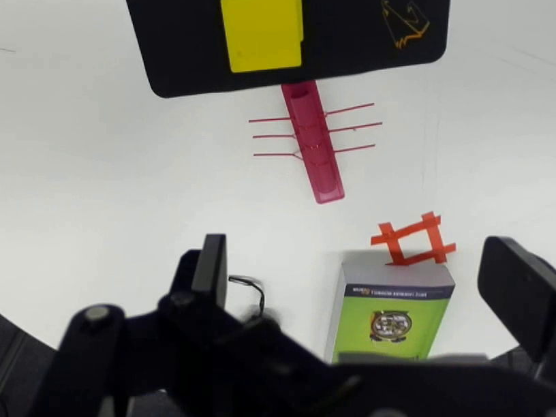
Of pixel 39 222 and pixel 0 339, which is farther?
pixel 0 339

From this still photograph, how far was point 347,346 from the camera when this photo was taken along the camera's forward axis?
0.820 meters

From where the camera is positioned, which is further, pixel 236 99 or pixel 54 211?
pixel 54 211

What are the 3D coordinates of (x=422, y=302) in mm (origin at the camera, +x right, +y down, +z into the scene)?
(218, 143, 762)

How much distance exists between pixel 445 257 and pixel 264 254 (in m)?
0.287

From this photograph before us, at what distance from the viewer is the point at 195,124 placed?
656 mm

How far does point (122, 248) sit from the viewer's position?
2.565 feet

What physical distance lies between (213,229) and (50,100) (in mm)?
290

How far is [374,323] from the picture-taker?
78.5 centimetres

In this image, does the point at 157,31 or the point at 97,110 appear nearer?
the point at 157,31

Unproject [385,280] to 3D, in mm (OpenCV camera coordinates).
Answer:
(162, 108, 755)

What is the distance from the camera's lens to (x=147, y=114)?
64.4cm

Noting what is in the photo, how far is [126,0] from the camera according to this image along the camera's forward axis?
556mm

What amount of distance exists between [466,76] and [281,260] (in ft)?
1.254

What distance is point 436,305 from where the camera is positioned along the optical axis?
775mm

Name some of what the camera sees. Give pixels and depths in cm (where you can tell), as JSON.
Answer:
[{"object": "green book", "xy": [389, 327], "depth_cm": 78.9}, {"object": "yellow blocks", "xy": [261, 31]}]

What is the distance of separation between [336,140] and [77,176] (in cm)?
36.8

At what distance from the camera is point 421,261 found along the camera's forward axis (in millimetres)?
794
